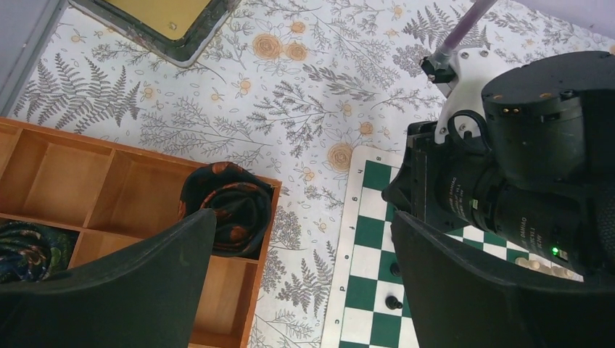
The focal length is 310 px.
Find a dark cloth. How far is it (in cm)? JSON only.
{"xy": [223, 188], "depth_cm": 30.6}
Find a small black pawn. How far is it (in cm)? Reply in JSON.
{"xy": [394, 304], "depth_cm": 37.4}
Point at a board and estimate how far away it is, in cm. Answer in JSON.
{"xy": [364, 324], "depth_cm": 36.8}
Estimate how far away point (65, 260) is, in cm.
27.7
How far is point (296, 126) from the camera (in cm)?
40.6
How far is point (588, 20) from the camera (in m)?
0.551
